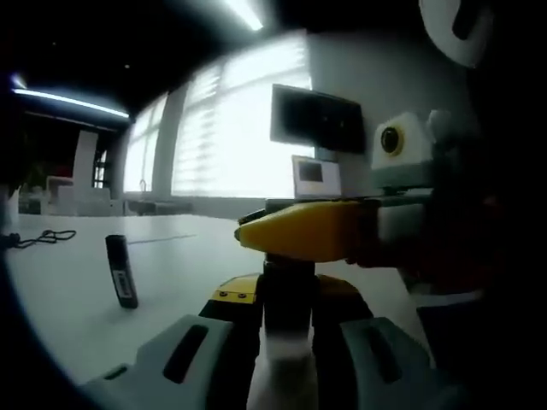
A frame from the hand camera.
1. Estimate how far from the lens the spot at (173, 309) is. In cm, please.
About 16.8 cm.
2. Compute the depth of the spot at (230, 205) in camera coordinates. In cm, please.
About 166.5 cm.
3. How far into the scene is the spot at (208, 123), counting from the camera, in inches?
About 73.0 in.
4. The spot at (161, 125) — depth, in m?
About 2.392 m.
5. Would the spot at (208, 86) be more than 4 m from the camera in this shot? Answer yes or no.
No.
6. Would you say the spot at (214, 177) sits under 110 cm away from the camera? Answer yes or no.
No.
